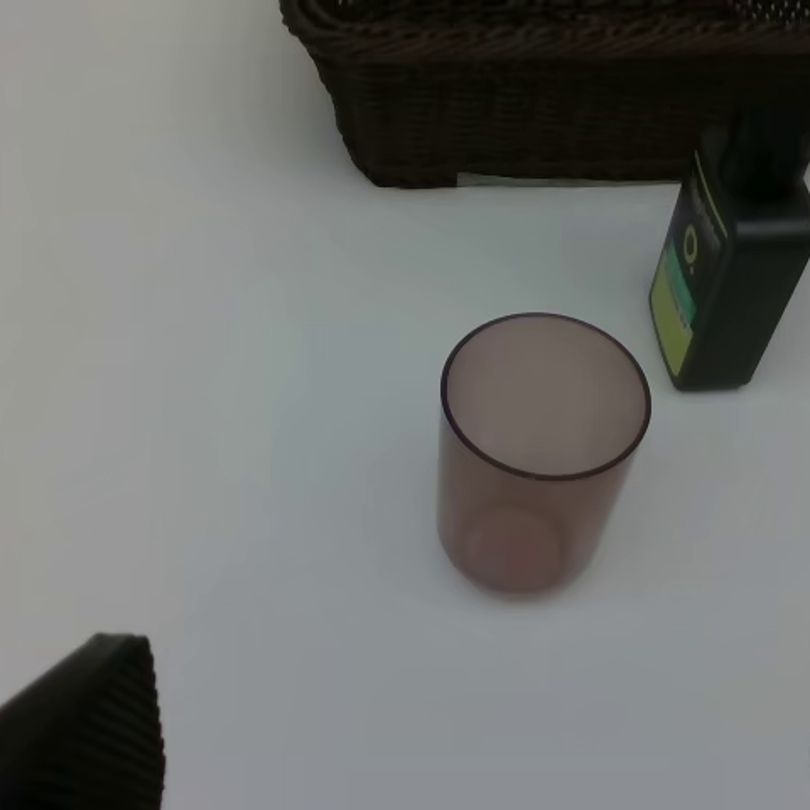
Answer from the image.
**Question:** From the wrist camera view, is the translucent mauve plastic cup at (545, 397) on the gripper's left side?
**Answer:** nope

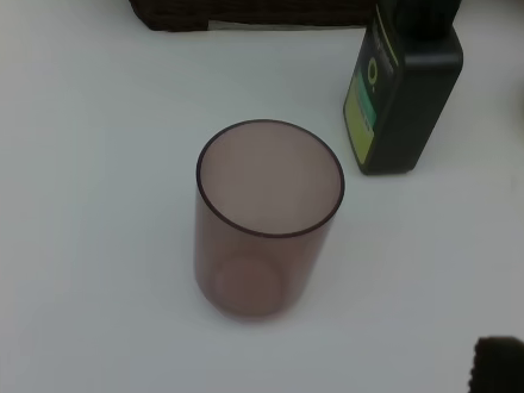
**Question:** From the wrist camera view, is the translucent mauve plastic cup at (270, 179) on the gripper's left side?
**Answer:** nope

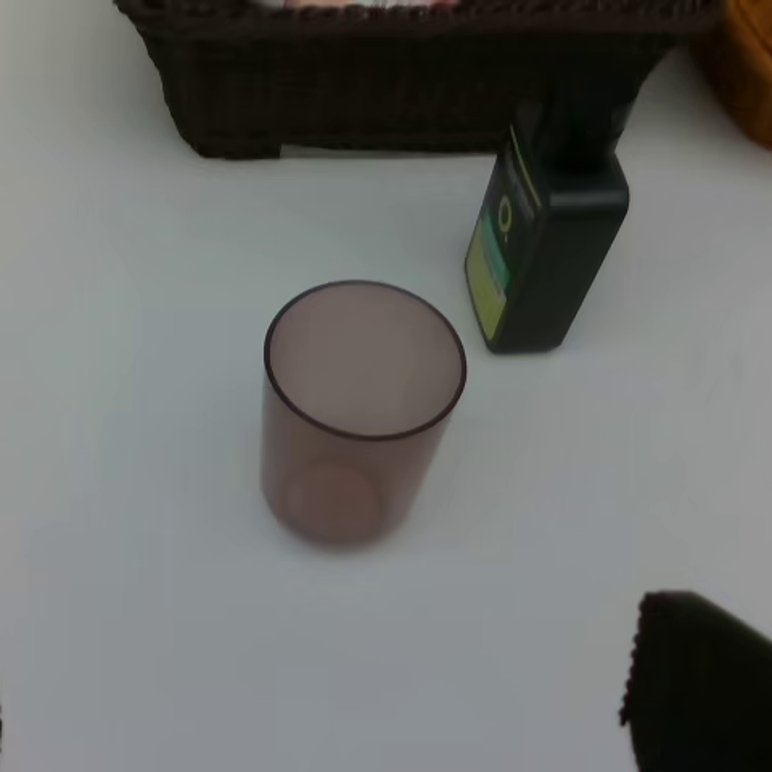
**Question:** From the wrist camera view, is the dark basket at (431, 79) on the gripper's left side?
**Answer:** nope

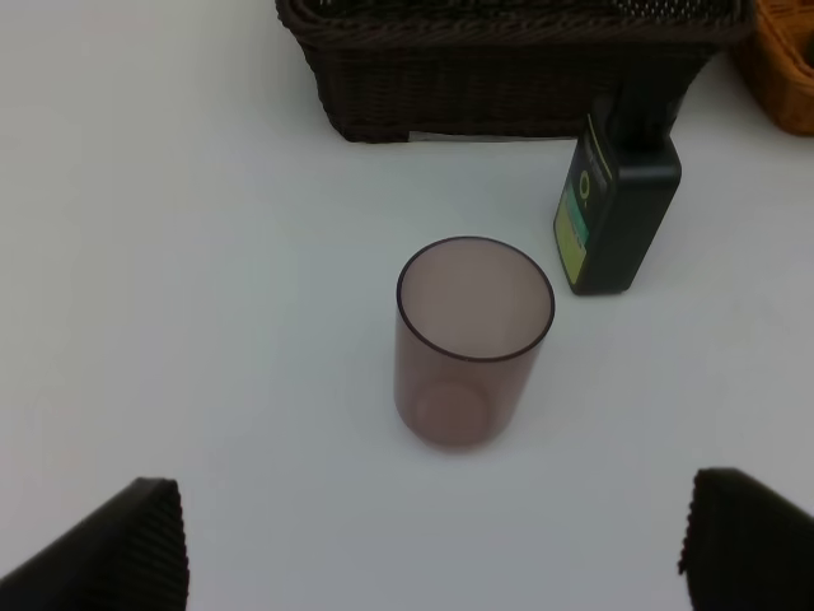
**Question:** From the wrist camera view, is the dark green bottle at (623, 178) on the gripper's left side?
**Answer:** nope

